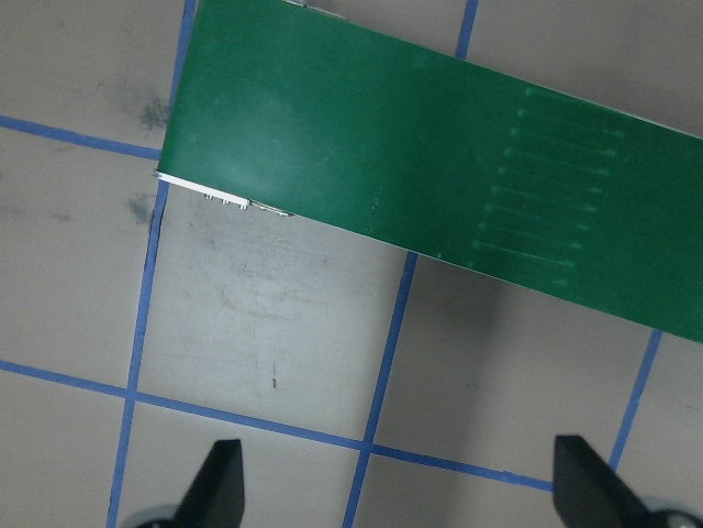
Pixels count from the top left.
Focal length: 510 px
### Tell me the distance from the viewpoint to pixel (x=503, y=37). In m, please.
Around 0.443 metres.

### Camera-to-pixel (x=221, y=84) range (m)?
Its depth is about 0.391 metres.

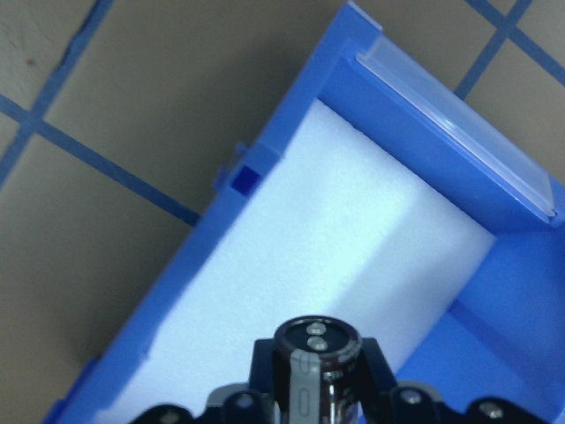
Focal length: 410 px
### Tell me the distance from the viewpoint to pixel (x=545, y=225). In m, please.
Around 0.268 metres.

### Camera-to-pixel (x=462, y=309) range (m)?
Its depth is about 0.313 metres.

